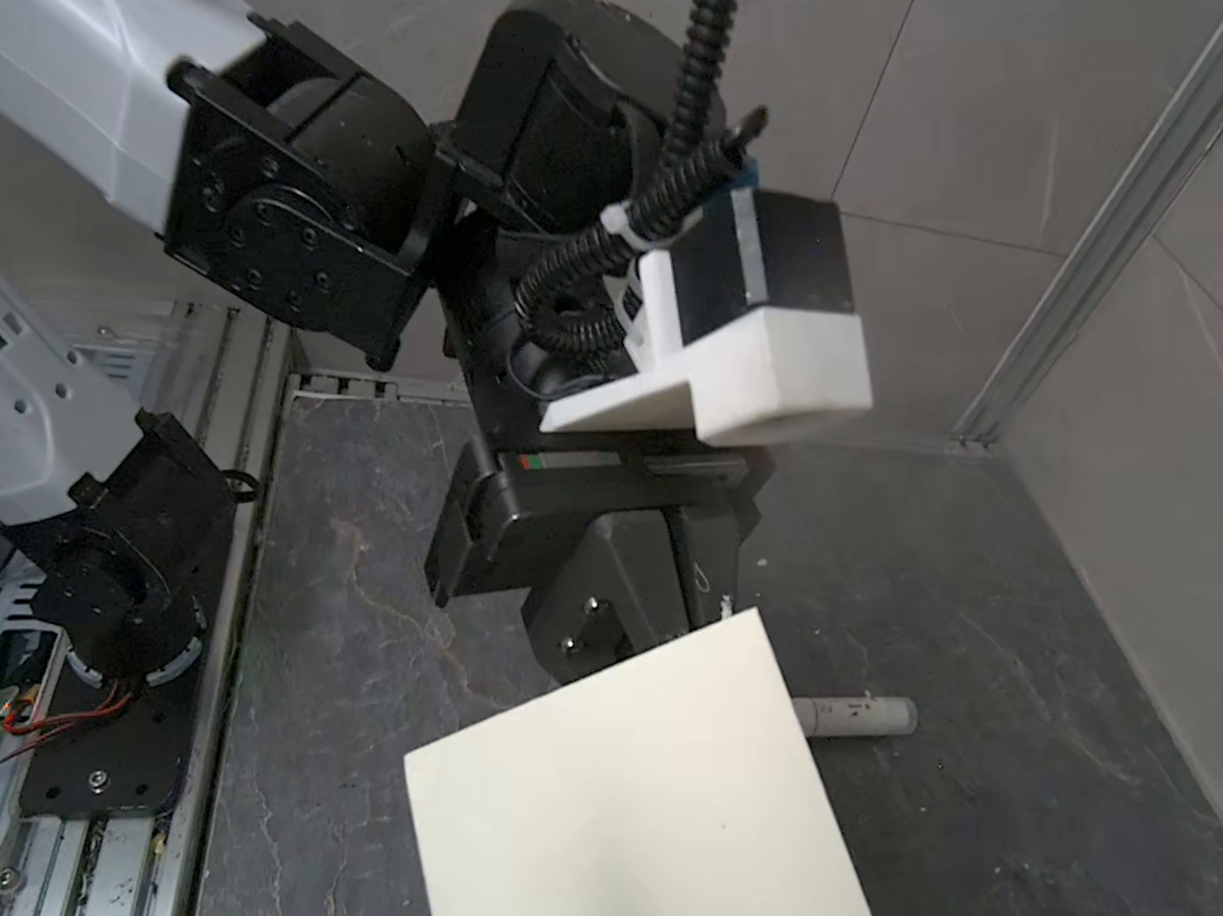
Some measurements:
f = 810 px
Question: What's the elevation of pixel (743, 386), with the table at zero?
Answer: approximately 371 millimeters

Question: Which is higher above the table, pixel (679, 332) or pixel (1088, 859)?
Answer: pixel (679, 332)

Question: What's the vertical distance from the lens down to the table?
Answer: approximately 468 millimeters

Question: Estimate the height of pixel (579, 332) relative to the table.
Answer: approximately 324 millimeters

